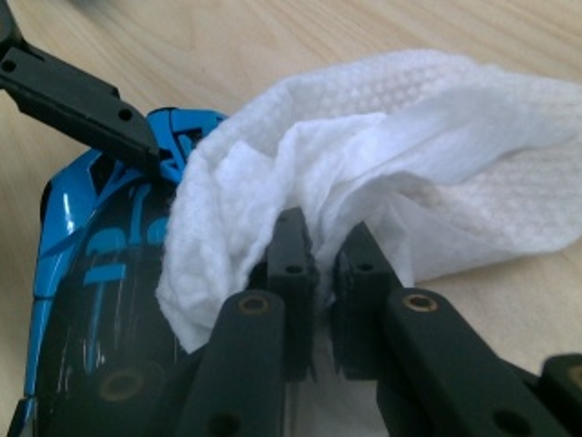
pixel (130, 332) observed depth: 80 mm
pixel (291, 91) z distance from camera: 93 mm
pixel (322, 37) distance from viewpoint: 145 mm
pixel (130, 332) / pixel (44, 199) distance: 62 mm
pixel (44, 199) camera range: 116 mm
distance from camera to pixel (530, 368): 92 mm
